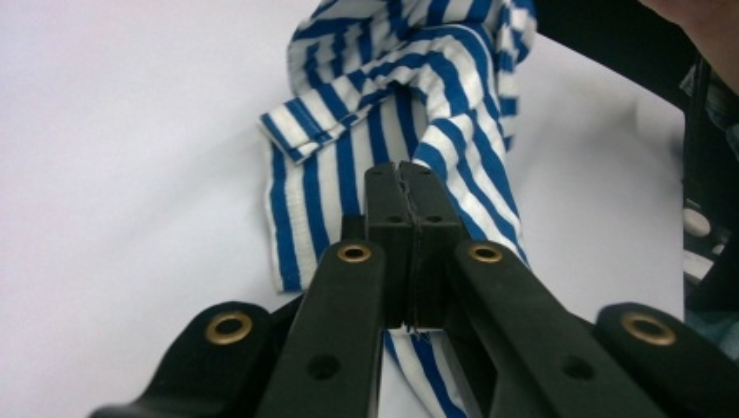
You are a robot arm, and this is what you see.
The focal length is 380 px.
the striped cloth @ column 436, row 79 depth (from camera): 17.2 cm
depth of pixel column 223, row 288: 17.6 cm
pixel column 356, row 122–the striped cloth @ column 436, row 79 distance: 4.8 cm
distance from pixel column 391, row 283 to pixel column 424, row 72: 12.1 cm
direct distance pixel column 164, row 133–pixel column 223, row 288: 11.0 cm
